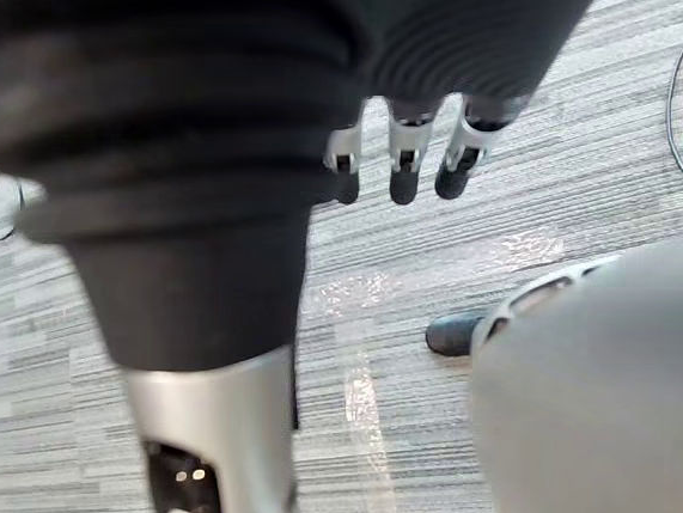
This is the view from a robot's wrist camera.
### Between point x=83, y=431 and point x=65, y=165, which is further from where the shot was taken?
Point x=83, y=431.

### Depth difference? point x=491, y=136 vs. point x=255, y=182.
9.9 cm.

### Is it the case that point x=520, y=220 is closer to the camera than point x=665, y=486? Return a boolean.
False

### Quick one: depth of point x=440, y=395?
53.4 cm.

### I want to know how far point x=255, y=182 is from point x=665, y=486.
16.8 cm.

